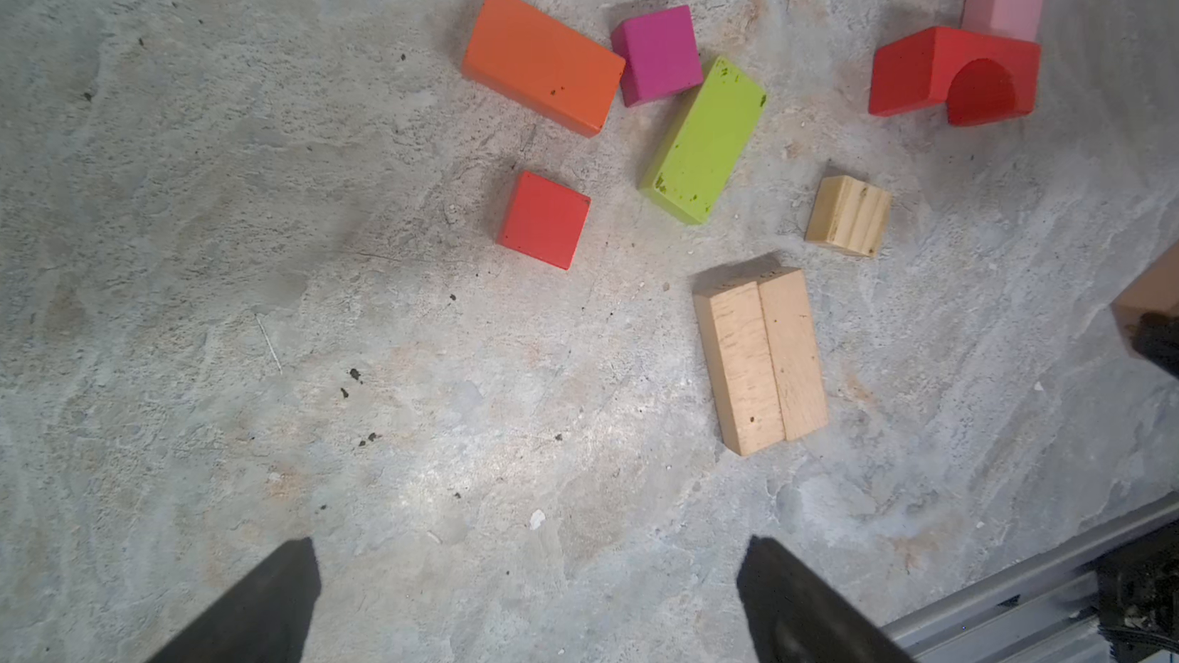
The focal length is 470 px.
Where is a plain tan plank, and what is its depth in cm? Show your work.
Position in the image: (788, 320)
Endpoints: (779, 269), (808, 433)
Apparent size = sqrt((808 - 779)^2 + (433 - 269)^2) = 167 px
Actual size ≈ 7.7 cm
Distance from the camera = focal length * actual size / apparent size = 470 * 7.7 / 167 = 21.7 cm
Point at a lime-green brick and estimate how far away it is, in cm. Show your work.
Position in the image: (707, 136)
Endpoints: (674, 123), (737, 158)
Apparent size = sqrt((737 - 674)^2 + (158 - 123)^2) = 72 px
Actual size ≈ 3.2 cm
Distance from the camera = focal length * actual size / apparent size = 470 * 3.2 / 72 = 20.9 cm
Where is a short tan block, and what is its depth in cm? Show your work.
Position in the image: (849, 216)
Endpoints: (815, 204), (885, 226)
Apparent size = sqrt((885 - 815)^2 + (226 - 204)^2) = 73 px
Actual size ≈ 3.4 cm
Distance from the camera = focal length * actual size / apparent size = 470 * 3.4 / 73 = 21.9 cm
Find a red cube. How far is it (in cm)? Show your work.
Position in the image: (546, 216)
Endpoints: (509, 206), (580, 233)
Apparent size = sqrt((580 - 509)^2 + (233 - 206)^2) = 76 px
Actual size ≈ 3.1 cm
Distance from the camera = focal length * actual size / apparent size = 470 * 3.1 / 76 = 19.2 cm
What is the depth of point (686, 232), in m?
0.223
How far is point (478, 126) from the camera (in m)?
0.197
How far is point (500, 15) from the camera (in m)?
0.180
